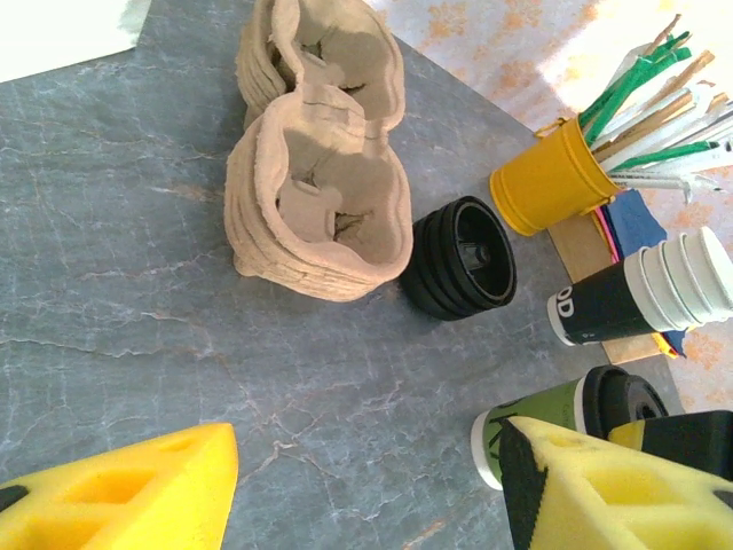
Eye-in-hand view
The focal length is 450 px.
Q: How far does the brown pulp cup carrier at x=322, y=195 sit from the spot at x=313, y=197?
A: That's roughly 0.8 cm.
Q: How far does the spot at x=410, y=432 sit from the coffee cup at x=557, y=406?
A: That's roughly 10.0 cm.
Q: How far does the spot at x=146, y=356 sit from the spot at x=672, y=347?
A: That's roughly 55.1 cm.
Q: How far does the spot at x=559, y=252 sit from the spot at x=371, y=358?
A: That's roughly 37.2 cm.
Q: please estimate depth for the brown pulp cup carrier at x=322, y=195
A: Its depth is about 29.5 cm.
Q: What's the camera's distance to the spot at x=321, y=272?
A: I'd estimate 23.4 cm.
